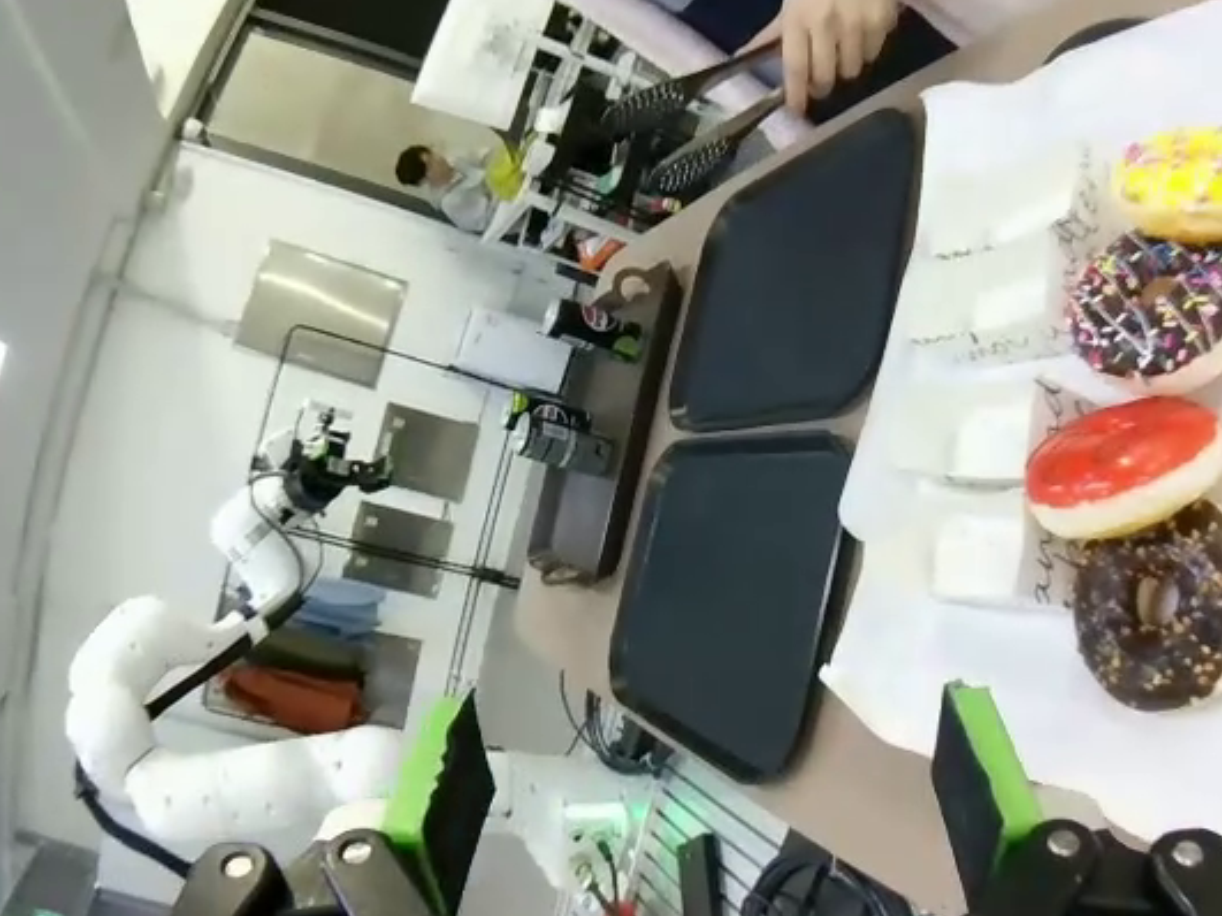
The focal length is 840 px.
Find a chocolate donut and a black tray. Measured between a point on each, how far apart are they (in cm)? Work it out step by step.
Chocolate donut: pixel (1156, 666), depth ≈ 28.9 cm
Black tray: pixel (737, 569), depth ≈ 64.8 cm
Difference in the image plane ≈ 14.0 cm
Depth difference = 64.8 − 28.9 = 35.9 cm
Total distance = √(difference in the image plane² + depth difference²) = √(14.0² + 35.9²) = 38.5 cm
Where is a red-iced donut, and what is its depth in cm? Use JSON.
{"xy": [1131, 461], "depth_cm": 28.0}
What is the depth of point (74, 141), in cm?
252.6
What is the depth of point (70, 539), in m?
3.440
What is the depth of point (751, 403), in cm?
69.2
